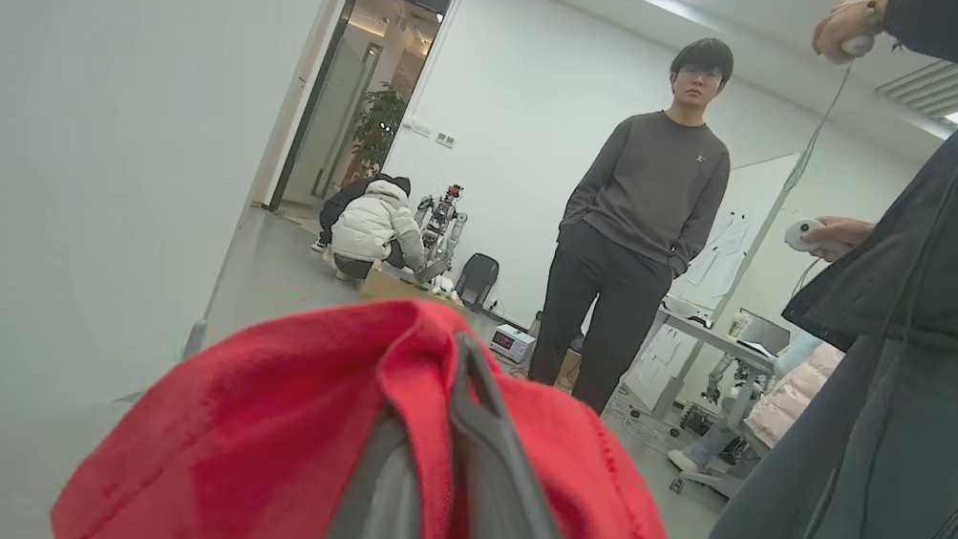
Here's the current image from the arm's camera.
If a printed copy of the photo were rotated by 180 degrees once, where would the grey sweater at (x=643, y=214) be, left or right?
Answer: left
If you ran np.flipud on the photo, which side would the grey sweater at (x=643, y=214) appear on, left or right?
Answer: right
